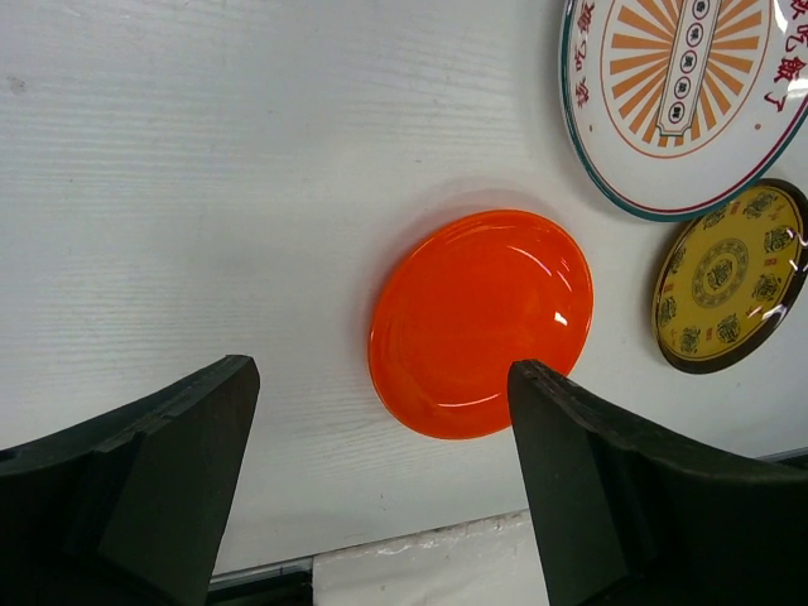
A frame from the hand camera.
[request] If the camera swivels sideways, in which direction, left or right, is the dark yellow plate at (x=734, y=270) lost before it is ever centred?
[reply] left
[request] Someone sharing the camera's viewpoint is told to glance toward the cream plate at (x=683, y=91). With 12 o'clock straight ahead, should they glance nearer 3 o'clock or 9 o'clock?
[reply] 3 o'clock
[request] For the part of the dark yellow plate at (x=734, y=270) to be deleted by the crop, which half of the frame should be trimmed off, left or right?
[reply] right
